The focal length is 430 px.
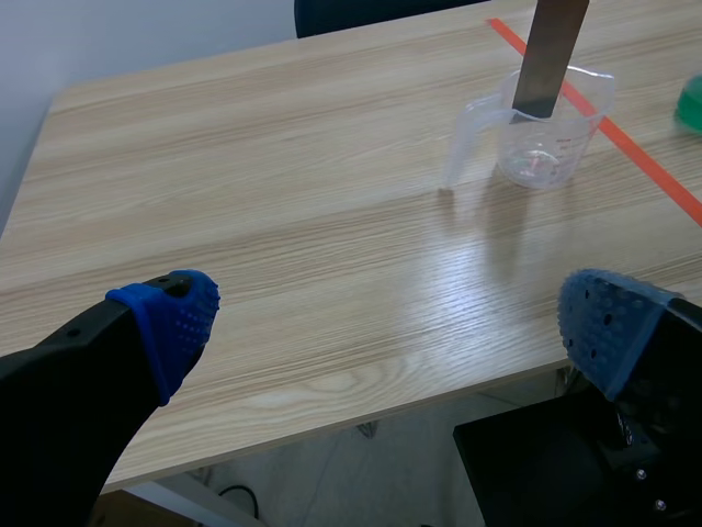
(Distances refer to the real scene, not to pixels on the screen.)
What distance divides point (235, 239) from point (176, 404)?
6.40 inches

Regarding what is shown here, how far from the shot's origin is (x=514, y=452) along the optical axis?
49.4 cm

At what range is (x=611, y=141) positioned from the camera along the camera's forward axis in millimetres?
457

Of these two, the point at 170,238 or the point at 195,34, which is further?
the point at 195,34

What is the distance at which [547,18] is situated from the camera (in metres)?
0.33

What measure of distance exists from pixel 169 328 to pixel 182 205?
1.280ft

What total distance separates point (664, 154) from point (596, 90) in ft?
0.41

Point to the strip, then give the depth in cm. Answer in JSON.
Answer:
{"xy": [547, 49], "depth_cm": 34.8}

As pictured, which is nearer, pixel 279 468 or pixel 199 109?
pixel 199 109

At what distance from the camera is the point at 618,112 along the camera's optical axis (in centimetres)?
48.5

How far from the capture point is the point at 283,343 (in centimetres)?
34.2

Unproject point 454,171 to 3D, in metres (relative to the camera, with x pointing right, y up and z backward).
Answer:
(0.099, 0.098, -0.423)

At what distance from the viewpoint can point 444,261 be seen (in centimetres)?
37.8

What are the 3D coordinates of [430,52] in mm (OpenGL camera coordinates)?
(108, 310, -604)

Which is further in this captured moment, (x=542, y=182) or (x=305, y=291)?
(x=542, y=182)

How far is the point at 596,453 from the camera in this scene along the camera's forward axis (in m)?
0.48

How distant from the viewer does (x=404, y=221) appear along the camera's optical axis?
1.349ft

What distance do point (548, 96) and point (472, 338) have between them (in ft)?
0.74
